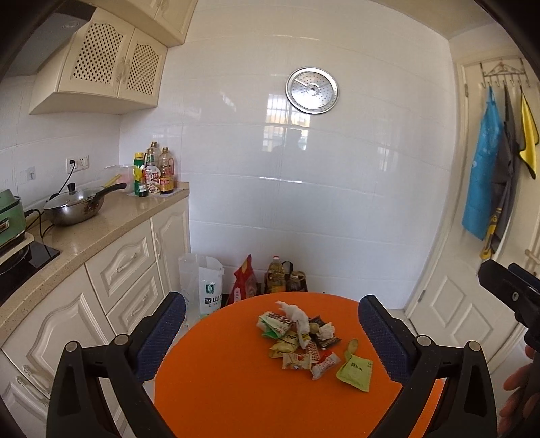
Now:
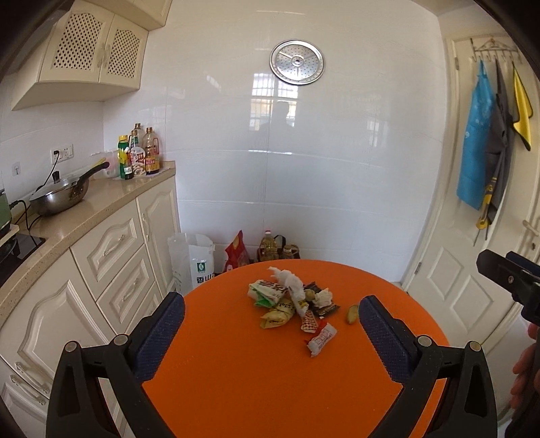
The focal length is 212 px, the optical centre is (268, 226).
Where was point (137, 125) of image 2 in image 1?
[154, 143]
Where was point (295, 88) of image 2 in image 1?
[309, 117]
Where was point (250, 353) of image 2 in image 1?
[254, 377]
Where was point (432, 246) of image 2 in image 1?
[436, 274]
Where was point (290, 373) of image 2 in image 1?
[289, 396]
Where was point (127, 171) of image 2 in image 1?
[141, 189]
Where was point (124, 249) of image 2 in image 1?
[135, 266]
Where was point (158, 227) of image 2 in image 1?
[169, 246]
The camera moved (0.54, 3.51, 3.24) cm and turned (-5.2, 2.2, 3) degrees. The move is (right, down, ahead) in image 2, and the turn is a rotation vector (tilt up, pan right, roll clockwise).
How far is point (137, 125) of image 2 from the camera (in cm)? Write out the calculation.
Match in image 1: (154, 143)
Lens distortion: too large to triangulate
Estimated depth ≈ 92.9 cm
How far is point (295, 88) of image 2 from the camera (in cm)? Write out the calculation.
Match in image 1: (309, 117)
Lens distortion: too large to triangulate
Estimated depth ≈ 93.2 cm
